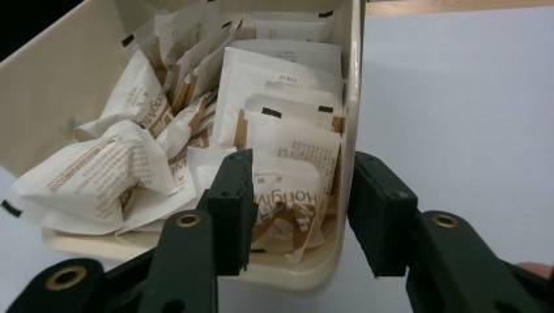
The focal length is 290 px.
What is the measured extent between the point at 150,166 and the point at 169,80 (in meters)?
0.06

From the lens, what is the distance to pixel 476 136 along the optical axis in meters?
0.19

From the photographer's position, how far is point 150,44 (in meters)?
0.16

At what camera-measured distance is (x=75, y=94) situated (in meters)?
0.14

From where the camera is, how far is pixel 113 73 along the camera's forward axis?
159 millimetres

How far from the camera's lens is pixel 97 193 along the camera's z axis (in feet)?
0.36

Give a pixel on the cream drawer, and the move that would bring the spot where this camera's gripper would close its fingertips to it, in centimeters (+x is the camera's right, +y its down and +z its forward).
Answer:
(39, 84), offset (-11.5, -3.9, 1.4)

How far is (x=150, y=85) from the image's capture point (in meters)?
0.15

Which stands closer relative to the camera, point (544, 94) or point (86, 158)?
point (86, 158)

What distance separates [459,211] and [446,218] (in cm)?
11.1

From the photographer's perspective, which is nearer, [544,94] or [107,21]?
[107,21]

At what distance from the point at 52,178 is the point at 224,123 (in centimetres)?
6.9

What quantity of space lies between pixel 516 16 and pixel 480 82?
0.13 meters

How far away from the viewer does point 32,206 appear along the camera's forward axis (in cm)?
10.5

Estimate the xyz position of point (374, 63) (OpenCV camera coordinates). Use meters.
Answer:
(0.093, -0.088, 0.268)

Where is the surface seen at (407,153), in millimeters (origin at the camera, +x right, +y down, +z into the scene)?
(88, -2, 192)

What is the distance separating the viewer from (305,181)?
112 millimetres

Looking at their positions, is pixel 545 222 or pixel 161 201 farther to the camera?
pixel 545 222
